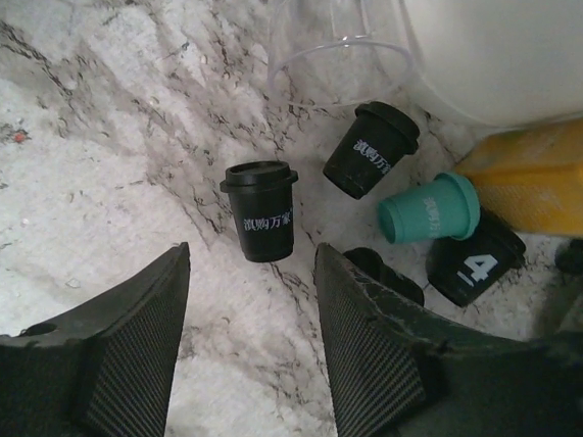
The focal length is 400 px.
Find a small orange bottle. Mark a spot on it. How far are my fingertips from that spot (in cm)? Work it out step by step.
Where the fingertips would meet: pixel (243, 258), depth ≈ 14.9 cm
Small orange bottle: pixel (525, 174), depth ≈ 18.0 cm
Forward = object depth - fingertip depth = 18.0 - 14.9 = 3.1 cm
Right of the fingertips ≈ 12.7 cm
Down from the fingertips ≈ -3.4 cm
Straight-line distance = √(forward² + right² + down²) = √(3.1² + 12.7² + (-3.4)²) = 13.5 cm
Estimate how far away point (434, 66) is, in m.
0.182
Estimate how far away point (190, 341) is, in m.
0.201
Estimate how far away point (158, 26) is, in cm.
19.5
